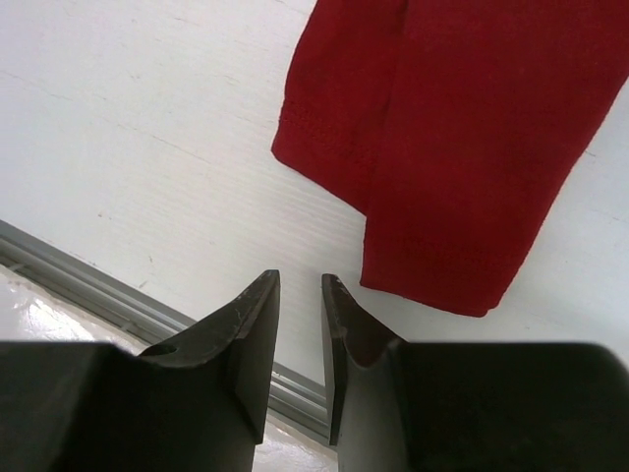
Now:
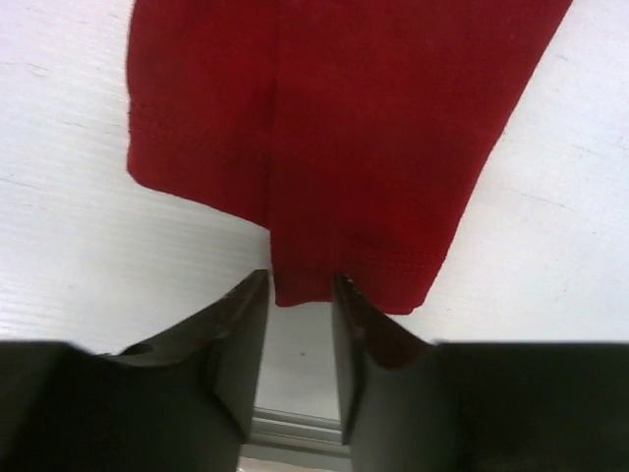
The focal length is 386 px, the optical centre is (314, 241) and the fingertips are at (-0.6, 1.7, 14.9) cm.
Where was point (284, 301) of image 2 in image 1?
[367, 282]
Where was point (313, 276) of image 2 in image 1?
[397, 260]
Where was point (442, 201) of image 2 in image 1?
[524, 207]
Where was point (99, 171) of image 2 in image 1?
[251, 154]
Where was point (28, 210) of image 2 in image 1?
[198, 178]
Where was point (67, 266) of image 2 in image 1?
[210, 226]
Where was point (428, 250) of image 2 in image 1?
[505, 251]
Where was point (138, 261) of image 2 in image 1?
[261, 228]
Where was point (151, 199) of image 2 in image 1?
[283, 177]
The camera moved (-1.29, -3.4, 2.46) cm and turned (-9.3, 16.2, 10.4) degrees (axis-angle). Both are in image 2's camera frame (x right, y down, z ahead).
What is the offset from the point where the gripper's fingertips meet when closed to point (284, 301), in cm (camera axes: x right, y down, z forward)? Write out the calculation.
Same point in image 1: (367, 282)
Lens distortion: small
Without the rotation = (367, 282) rotated by (9.3, -16.2, -10.4) degrees = (258, 219)
Parallax in y = 219 - 301 = -82 px
Pixels from centre = 219 - 241 = -22 px
Depth = (focal length * move down - pixels from centre * move ahead) / parallax = (386 * (-3.4) - (-22) * 2.46) / (-82) = (-1312.4 - (-54.12)) / (-82) = -1258.28 / (-82) = 15.3 cm
Right of the camera = (x - centre x) * depth / focal length = (284 - 314) * 15.3 / 386 = -1.2 cm
Down from the camera = (y - centre y) * depth / focal length = (301 - 241) * 15.3 / 386 = 2.4 cm
Offset = (right, down, depth) - fingertips = (-1.2, 2.4, 15.3) - (-0.6, 1.7, 14.9) = (-0.6, 0.7, 0.4) cm
Is that point where the fingertips would close? yes
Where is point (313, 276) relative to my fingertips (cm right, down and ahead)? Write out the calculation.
Same point in image 1: (397, 260)
Lens distortion: small
Without the rotation = (397, 260) rotated by (9.3, -16.2, -10.4) degrees = (283, 192)
Parallax in y = 192 - 276 = -84 px
Pixels from centre = 192 - 241 = -49 px
Depth = (focal length * move down - pixels from centre * move ahead) / parallax = (386 * (-3.4) - (-49) * 2.46) / (-84) = (-1312.4 - (-120.54)) / (-84) = -1191.86 / (-84) = 14.2 cm
Right of the camera = (x - centre x) * depth / focal length = (313 - 314) * 14.2 / 386 = 0.0 cm
Down from the camera = (y - centre y) * depth / focal length = (276 - 241) * 14.2 / 386 = 1.3 cm
Offset = (right, down, depth) - fingertips = (0.0, 1.3, 14.2) - (-0.6, 1.7, 14.9) = (0.6, -0.4, -0.7) cm
Is that point where the fingertips would close? yes
